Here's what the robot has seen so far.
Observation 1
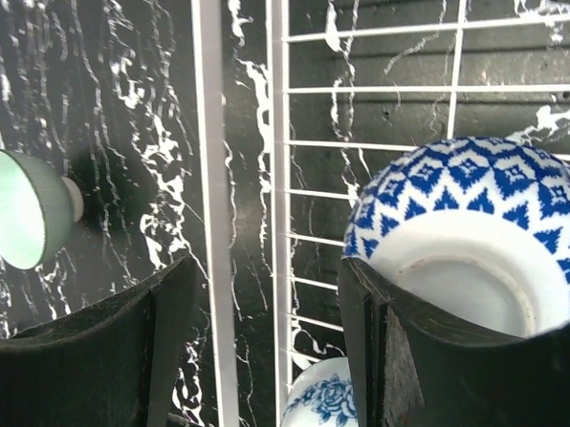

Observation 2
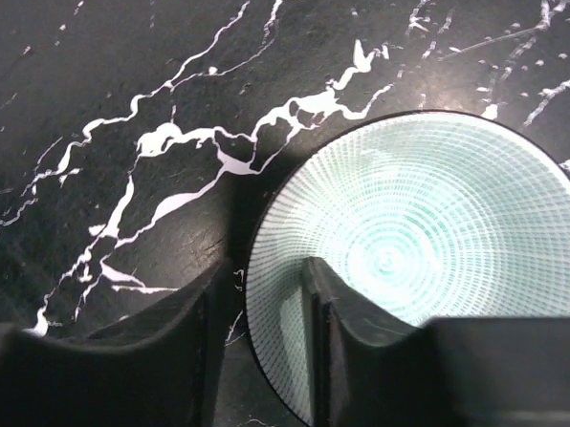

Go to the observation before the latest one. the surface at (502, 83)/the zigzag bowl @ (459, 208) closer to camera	the zigzag bowl @ (459, 208)
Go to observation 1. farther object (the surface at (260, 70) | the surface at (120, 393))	the surface at (260, 70)
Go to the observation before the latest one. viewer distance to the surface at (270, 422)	32.1 centimetres
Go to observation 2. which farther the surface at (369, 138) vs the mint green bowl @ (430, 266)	the mint green bowl @ (430, 266)
